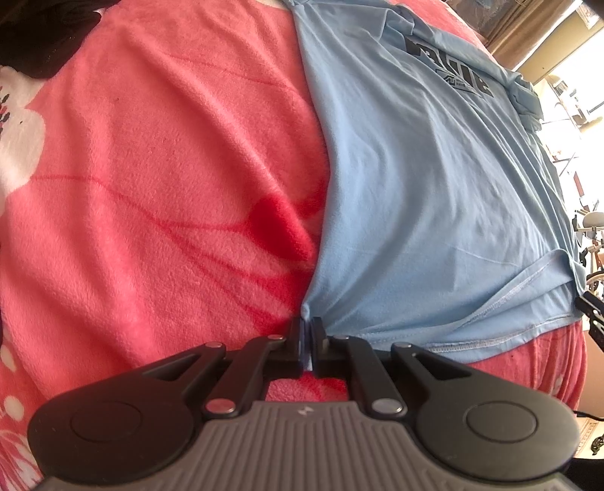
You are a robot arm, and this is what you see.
Question: Guess how far the surface at (187, 189) is from the lens. Report lengths in mm. Leave out the unit.
Answer: 146

Question: What's the distance between the surface at (187, 189) and the surface at (329, 265) (mm)? Leave out the unit.
Answer: 91

Question: How far back from the lens is the surface at (192, 456) (mm)? Leave out the unit.
Answer: 44

Question: closer one? the surface at (68, 218) / the surface at (439, 98)
Answer: surface at (68, 218)

Question: Depth to the surface at (329, 265), please. Report lengths in mm. Leave out the unit.
Answer: 159

Question: what is distance of the surface at (177, 282) to the camera
Report lengths in mm. Leave out the unit.
Answer: 136

Question: What's the z-distance of the surface at (487, 195) from the camera (mm)? Leave out the unit.
Answer: 218

